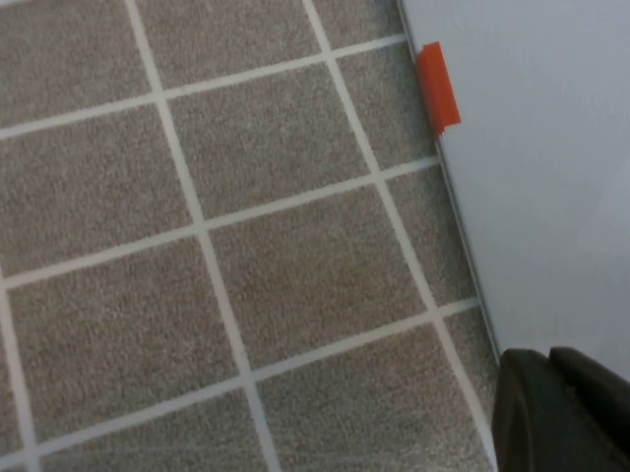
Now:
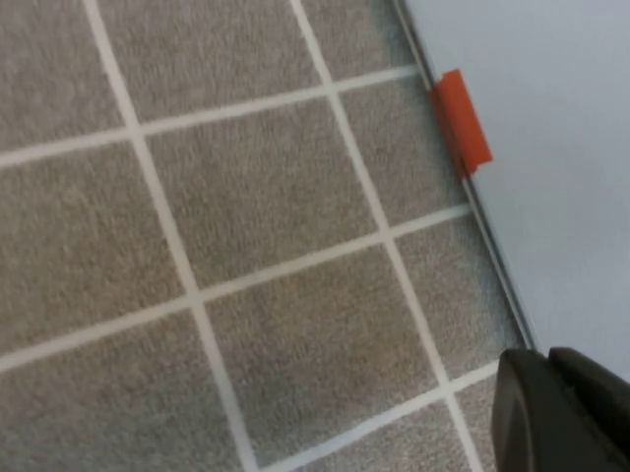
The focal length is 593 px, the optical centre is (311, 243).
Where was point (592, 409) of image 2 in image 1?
on the gripper
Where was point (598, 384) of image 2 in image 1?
on the gripper
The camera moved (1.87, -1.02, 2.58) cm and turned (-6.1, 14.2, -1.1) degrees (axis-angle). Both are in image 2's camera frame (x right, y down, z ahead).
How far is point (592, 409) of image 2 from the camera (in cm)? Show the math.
In image 1: it moves with the camera, so can't triangulate
Depth by eye: about 8.8 cm
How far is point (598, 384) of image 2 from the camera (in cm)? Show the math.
In image 1: it moves with the camera, so can't triangulate
Depth by eye: about 9.4 cm
